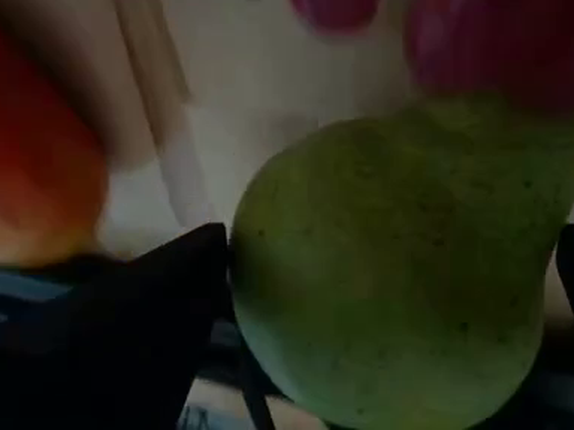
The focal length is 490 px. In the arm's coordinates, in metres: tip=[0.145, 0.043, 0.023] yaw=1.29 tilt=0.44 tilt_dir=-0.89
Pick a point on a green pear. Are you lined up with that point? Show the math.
Green pear: at (399, 268)
Where the gripper would land: (402, 250)
Gap right in the picture ≈ 0.002 m
Gap up in the picture ≈ 0.016 m, ignoring height (the point only appears below the landing spot because of the viewpoint)
Picture right, in the arm's axes = (cos(yaw), sin(yaw)) = (cos(1.29), sin(1.29)) = (0.277, 0.961)
Picture up, in the arm's axes = (-sin(yaw), cos(yaw)) = (-0.961, 0.277)
Move = gap right × picture right + gap up × picture up = 0.002 × (0.277, 0.961) + 0.016 × (-0.961, 0.277) = (-0.015, 0.006) m
Goal = tip + move = (0.145, 0.043) + (-0.015, 0.006) = (0.130, 0.049) m
Distance to move = √((-0.015)² + 0.006²) = 0.016 m
Lined up (within 0.02 m)? 0.016 < 0.02, so yes
